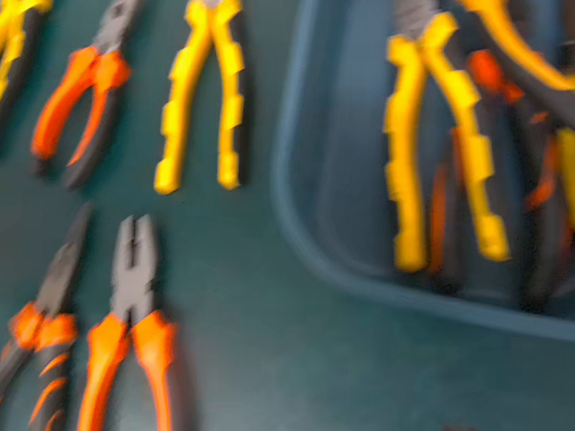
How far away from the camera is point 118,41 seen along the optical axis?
296mm

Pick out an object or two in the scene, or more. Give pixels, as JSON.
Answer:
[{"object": "blue storage box", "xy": [314, 119]}]

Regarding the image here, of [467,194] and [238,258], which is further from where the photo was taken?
[238,258]

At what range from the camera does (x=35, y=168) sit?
0.935ft

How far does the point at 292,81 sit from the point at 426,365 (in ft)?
0.48

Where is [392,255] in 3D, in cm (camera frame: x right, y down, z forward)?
(5.4, 1.9, 26.0)

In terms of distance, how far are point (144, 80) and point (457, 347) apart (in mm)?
242

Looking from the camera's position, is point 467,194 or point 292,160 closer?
point 292,160

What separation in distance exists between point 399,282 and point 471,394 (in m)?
0.06

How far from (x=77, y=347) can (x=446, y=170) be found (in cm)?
22.8

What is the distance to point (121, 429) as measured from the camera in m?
0.25

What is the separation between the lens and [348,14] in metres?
0.29

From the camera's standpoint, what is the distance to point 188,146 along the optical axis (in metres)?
0.29

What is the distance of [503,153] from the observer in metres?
0.24

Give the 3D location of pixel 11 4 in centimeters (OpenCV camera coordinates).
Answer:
(-20.9, -15.0, 31.3)

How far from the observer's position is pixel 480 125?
0.23 metres

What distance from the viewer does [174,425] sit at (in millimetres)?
240

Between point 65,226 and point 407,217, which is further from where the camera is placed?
point 65,226
